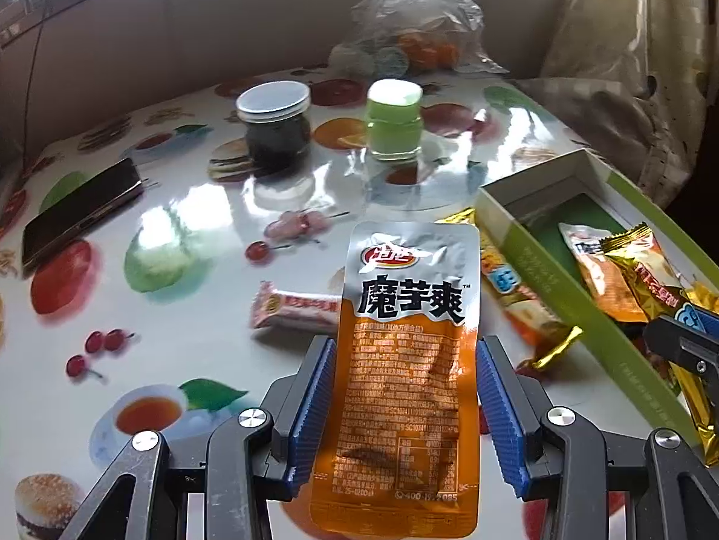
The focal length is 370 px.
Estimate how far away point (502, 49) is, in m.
0.65
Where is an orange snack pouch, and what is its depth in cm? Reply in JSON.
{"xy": [396, 466], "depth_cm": 10.6}
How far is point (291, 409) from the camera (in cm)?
8.1
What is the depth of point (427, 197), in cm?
31.6
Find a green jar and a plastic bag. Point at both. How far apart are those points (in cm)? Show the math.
Green jar: at (396, 125), depth ≈ 31.8 cm
Plastic bag: at (419, 23), depth ≈ 41.9 cm
Difference in the image plane ≈ 18.5 cm
Depth difference = 41.9 - 31.8 = 10.1 cm
Total distance = √(difference in the image plane² + depth difference²) = √(18.5² + 10.1²) = 21.1 cm
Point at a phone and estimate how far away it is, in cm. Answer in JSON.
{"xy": [117, 184], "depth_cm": 29.2}
